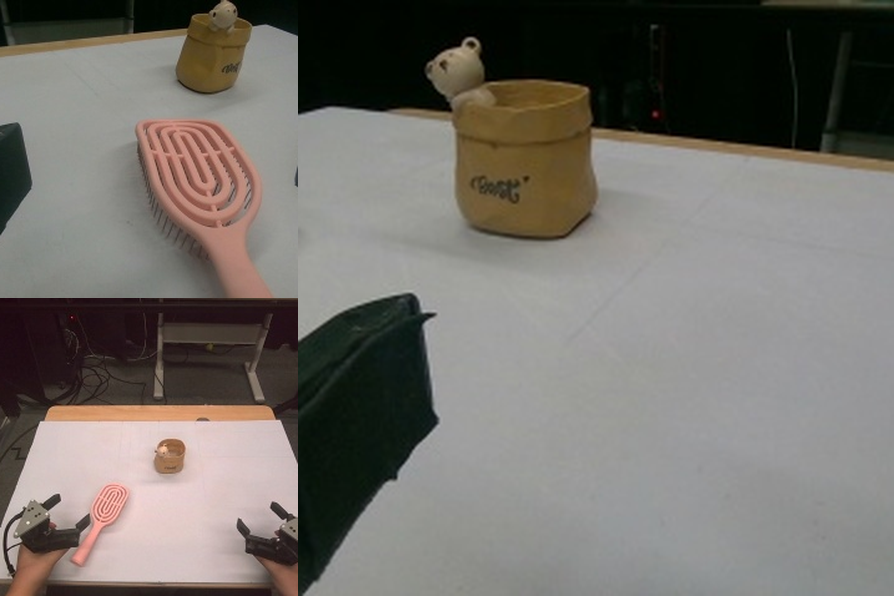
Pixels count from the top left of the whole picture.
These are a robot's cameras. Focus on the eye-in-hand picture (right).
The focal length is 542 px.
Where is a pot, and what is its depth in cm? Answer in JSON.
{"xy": [527, 159], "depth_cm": 29.2}
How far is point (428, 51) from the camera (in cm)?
142.7
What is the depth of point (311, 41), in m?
1.27
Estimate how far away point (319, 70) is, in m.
1.30
